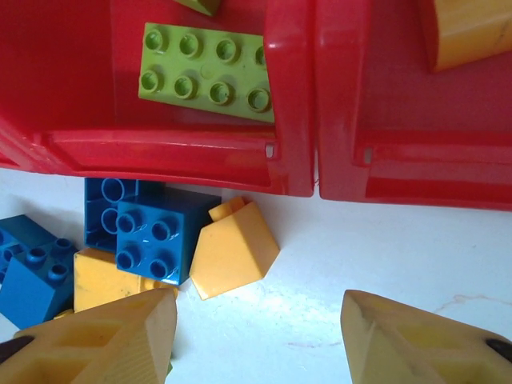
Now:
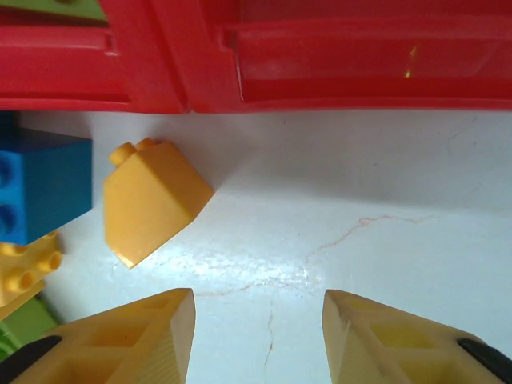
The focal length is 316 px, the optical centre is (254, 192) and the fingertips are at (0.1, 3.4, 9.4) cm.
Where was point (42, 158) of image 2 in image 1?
[191, 216]
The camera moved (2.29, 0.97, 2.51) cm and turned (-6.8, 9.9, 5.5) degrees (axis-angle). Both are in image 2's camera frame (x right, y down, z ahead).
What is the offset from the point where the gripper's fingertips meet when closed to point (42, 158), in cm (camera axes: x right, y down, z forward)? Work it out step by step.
Same point in image 1: (191, 216)
Lens distortion: small
Corrected for the turn = (191, 216) rotated by (6.8, -9.9, -5.5) degrees = (133, 188)
Disparity in x = 133 - 42 = 91 px
Pixels from centre = 133 - 254 = -121 px
Depth = (focal length * move right - pixels from centre * move ahead) / disparity = (316 * 2.29 - (-121) * 2.51) / 91 = (723.64 - (-303.71)) / 91 = 1027.35 / 91 = 11.3 cm
Right of the camera = (x - centre x) * depth / focal length = (42 - 254) * 11.3 / 316 = -7.6 cm
Down from the camera = (y - centre y) * depth / focal length = (158 - 192) * 11.3 / 316 = -1.2 cm
From the fingertips = (right, down, depth) - fingertips = (-7.6, -1.2, 11.3) - (0.1, 3.4, 9.4) = (-7.7, -4.6, 1.9) cm
Between the fingers? no
